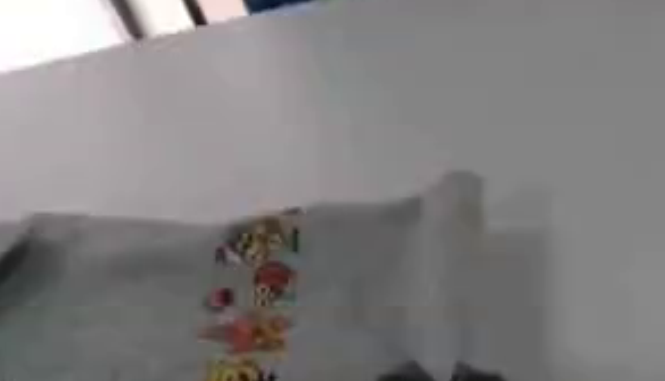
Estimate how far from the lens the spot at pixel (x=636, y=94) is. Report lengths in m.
0.318 metres.
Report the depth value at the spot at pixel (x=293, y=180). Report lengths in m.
0.360 metres.
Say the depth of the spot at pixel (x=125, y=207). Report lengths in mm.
397 millimetres.
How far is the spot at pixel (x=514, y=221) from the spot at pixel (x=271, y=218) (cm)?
10.0 centimetres.
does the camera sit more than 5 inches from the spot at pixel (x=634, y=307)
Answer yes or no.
Yes.
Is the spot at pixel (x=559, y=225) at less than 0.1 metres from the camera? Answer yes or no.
No.
